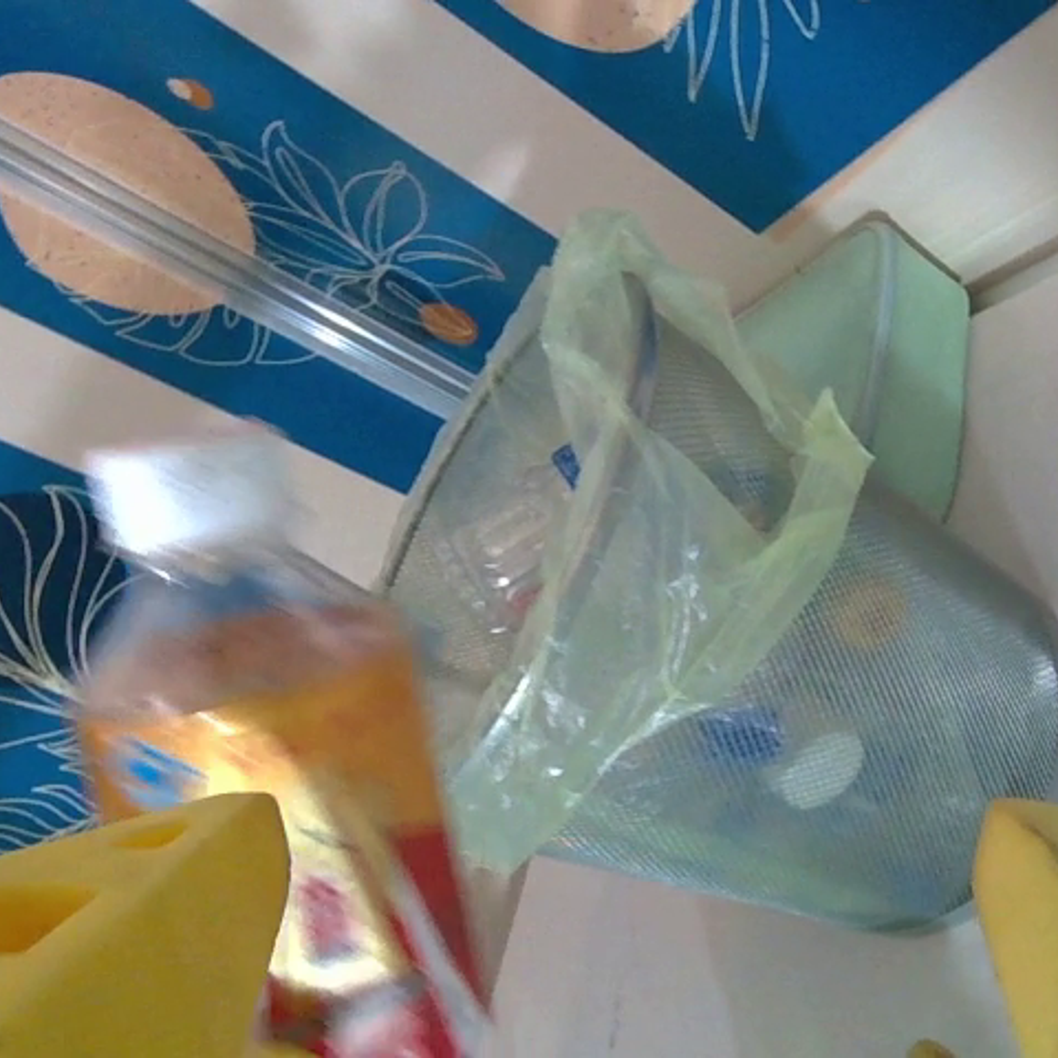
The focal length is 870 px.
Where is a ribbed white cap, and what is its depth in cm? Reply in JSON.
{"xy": [206, 490], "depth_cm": 14.4}
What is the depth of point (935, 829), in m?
0.374
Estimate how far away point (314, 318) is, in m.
0.855
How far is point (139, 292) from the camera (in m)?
0.793
